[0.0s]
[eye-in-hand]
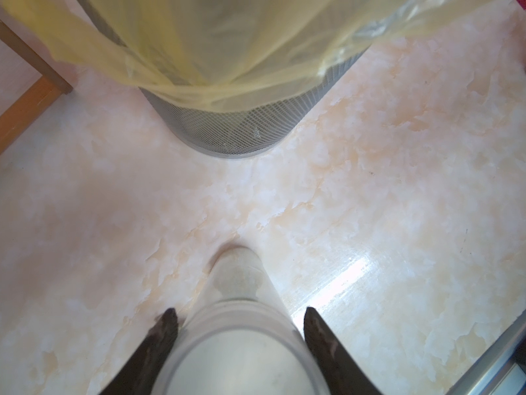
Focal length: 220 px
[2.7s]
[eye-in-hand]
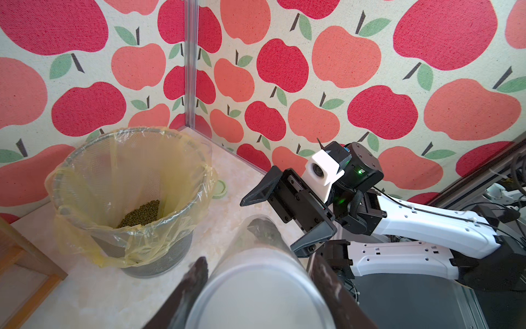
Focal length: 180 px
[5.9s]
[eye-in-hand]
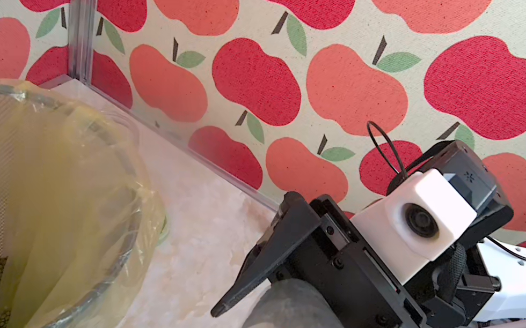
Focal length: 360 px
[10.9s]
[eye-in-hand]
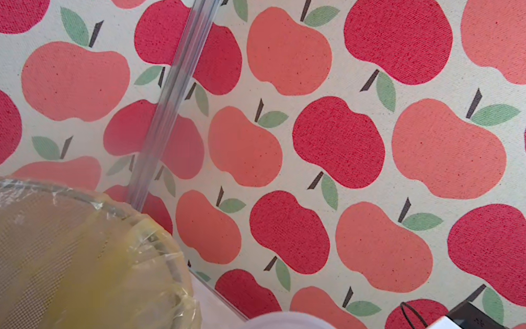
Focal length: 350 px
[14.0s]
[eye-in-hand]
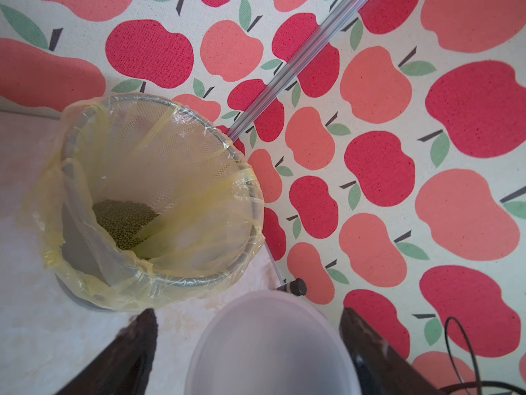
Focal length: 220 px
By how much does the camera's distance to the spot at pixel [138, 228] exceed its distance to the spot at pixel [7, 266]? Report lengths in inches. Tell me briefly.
4.7 in farther.
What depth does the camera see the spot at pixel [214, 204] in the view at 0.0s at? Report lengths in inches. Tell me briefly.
It's about 9.6 in away.
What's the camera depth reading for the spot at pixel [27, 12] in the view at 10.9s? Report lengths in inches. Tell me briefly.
Close to 20.8 in.
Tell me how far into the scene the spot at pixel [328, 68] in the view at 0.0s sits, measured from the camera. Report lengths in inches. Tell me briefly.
About 2.7 in from the camera.
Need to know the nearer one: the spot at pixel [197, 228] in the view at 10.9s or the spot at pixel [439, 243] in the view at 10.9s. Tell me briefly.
The nearer one is the spot at pixel [439, 243] in the view at 10.9s.
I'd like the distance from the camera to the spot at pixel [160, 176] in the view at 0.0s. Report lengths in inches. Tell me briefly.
It's about 9.3 in away.
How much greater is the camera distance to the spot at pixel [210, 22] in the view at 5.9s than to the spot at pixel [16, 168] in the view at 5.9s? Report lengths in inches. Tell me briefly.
Just about 11.5 in.
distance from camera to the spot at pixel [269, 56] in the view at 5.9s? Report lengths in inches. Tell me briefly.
26.0 in or so.
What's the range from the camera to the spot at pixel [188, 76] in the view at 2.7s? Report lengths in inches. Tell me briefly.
The camera is 30.5 in from the spot at pixel [188, 76] in the view at 2.7s.
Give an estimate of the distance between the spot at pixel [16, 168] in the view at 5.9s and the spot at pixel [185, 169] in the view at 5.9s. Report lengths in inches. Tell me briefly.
That's roughly 14.5 in.
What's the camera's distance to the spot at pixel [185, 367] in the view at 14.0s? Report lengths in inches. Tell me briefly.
The depth is 16.0 in.
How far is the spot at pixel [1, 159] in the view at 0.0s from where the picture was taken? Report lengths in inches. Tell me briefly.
Its depth is about 8.1 in.
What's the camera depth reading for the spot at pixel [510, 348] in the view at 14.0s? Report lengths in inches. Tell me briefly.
It's about 19.0 in away.
